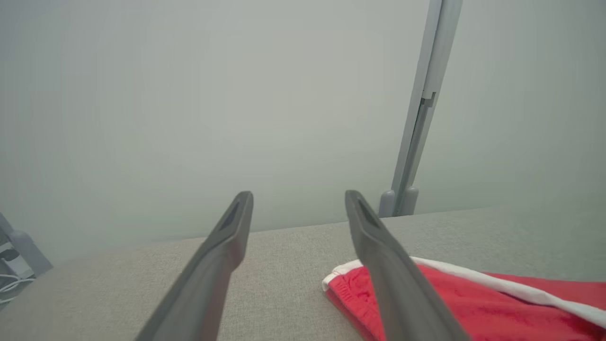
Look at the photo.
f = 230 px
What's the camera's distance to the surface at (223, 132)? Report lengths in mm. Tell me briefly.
The surface at (223, 132) lies at roughly 495 millimeters from the camera.
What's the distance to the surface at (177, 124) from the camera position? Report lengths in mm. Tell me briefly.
In this image, the depth of the surface at (177, 124) is roughly 471 millimeters.
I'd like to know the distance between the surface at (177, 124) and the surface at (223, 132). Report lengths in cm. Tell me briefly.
Going straight from the surface at (177, 124) to the surface at (223, 132) covers 9.1 centimeters.
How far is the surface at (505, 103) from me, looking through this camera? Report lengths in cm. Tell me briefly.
The estimated depth of the surface at (505, 103) from the camera is 57.1 centimeters.
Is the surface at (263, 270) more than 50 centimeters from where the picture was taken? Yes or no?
No
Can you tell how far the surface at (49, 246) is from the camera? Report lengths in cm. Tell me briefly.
From where the picture was taken, the surface at (49, 246) is about 54.8 centimeters away.
